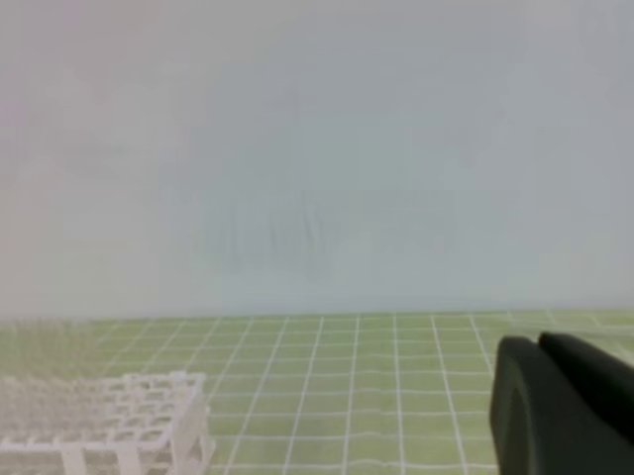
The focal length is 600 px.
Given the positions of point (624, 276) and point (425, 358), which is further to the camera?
point (624, 276)

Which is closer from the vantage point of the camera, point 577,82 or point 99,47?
point 577,82

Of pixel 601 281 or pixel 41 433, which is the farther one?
pixel 601 281

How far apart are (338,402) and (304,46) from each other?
0.43 meters

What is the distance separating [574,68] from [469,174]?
6.55 inches

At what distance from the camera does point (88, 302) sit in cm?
87.5

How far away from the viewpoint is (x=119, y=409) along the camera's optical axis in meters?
0.47

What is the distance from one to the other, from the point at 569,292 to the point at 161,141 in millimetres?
565

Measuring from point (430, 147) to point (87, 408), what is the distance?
1.636 feet

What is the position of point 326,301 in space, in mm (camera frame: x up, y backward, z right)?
(-65, -828, 27)

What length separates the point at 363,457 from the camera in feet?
1.62

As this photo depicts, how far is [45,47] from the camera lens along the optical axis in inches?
30.57

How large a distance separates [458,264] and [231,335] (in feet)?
1.02

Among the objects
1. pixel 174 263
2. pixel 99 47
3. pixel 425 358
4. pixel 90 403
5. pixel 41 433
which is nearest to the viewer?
pixel 41 433

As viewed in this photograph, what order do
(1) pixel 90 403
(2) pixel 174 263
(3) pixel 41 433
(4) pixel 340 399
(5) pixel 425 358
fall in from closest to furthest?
(3) pixel 41 433 → (1) pixel 90 403 → (4) pixel 340 399 → (5) pixel 425 358 → (2) pixel 174 263

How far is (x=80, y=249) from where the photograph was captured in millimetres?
853

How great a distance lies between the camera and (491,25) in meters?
0.70

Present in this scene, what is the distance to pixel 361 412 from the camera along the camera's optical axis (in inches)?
22.12

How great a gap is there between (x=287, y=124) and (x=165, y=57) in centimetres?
17.3

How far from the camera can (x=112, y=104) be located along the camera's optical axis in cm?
78.8

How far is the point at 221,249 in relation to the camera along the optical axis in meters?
0.83

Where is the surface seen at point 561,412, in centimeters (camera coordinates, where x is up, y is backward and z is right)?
(-2.2, -8.4, 3.5)

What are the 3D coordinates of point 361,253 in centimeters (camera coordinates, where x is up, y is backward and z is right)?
(0.1, -80.3, 7.3)
